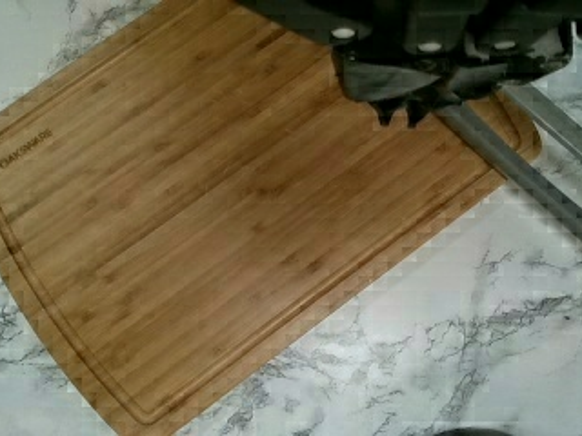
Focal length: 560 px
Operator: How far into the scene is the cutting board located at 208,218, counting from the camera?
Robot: 44 cm from the camera.
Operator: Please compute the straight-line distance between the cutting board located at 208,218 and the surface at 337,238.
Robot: The distance is about 10 cm.
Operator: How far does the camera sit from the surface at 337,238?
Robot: The camera is 44 cm from the surface at 337,238.
